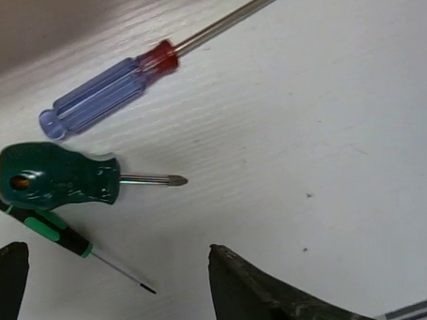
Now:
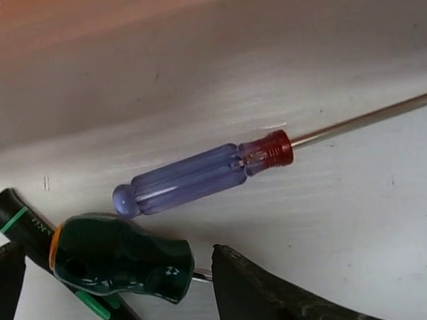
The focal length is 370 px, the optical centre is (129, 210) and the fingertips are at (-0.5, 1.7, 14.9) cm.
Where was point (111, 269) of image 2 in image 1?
[50, 180]
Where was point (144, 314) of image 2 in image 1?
[89, 231]
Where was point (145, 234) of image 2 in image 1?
[74, 150]
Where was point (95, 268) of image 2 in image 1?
[35, 181]
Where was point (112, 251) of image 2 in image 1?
[48, 165]
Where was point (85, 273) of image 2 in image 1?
[27, 186]
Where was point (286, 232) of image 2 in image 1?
[191, 129]
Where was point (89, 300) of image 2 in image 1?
[37, 225]
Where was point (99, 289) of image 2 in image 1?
[42, 203]
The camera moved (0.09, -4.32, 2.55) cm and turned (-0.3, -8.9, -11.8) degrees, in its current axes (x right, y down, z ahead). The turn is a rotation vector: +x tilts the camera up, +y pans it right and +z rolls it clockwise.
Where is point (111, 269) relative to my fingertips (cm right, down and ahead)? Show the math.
Match in image 1: (50, 180)
Lens distortion: small
Corrected for the turn = (50, 180) rotated by (0.3, 8.9, 11.8) degrees = (116, 169)
Disparity in y = 169 - 269 = -100 px
Pixels from centre = 169 - 210 = -41 px
Depth = (focal length * move down - pixels from centre * move ahead) / disparity = (370 * (-4.32) - (-41) * 2.55) / (-100) = (-1598.4 - (-104.55)) / (-100) = -1493.85 / (-100) = 14.9 cm
Right of the camera = (x - centre x) * depth / focal length = (111 - 129) * 14.9 / 370 = -0.7 cm
Down from the camera = (y - centre y) * depth / focal length = (269 - 210) * 14.9 / 370 = 2.4 cm
From the fingertips = (right, down, depth) - fingertips = (-0.7, 2.4, 14.9) - (-0.5, 1.7, 14.9) = (-0.2, 0.7, 0.0) cm
Is that point where the fingertips would close? yes
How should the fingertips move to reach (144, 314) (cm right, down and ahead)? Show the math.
Match in image 1: (89, 231)
Lens distortion: small
Corrected for the turn = (89, 231) rotated by (0.3, 8.9, 11.8) degrees = (143, 226)
Disparity in y = 226 - 314 = -88 px
Pixels from centre = 226 - 210 = 16 px
Depth = (focal length * move down - pixels from centre * move ahead) / disparity = (370 * (-4.32) - 16 * 2.55) / (-88) = (-1598.4 - 40.8) / (-88) = -1639.2 / (-88) = 18.6 cm
Right of the camera = (x - centre x) * depth / focal length = (144 - 129) * 18.6 / 370 = 0.8 cm
Down from the camera = (y - centre y) * depth / focal length = (314 - 210) * 18.6 / 370 = 5.2 cm
From the fingertips = (right, down, depth) - fingertips = (0.8, 5.2, 18.6) - (-0.5, 1.7, 14.9) = (1.3, 3.5, 3.7) cm
Is that point where the fingertips would close? no
